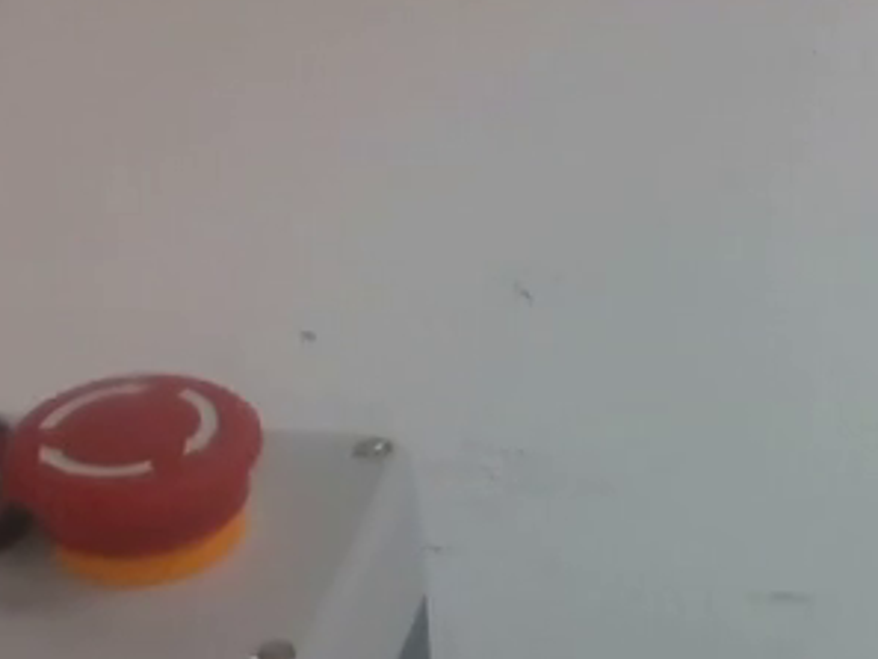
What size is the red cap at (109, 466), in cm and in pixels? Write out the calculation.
True size ~ 3.5 cm
Edges: (7, 466), (249, 466)
Apparent size = 249 - 7 = 242 px
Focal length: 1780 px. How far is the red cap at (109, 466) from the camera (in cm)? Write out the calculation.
Depth = focal length * true size / apparent size = 1780 * 3.5 / 242 = 25.7 cm
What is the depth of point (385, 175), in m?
0.56
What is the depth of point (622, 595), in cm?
38.3
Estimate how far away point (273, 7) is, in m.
0.69
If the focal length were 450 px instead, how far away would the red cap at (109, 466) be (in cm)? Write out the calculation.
Depth = focal length * true size / apparent size = 450 * 3.5 / 242 = 6.5 cm
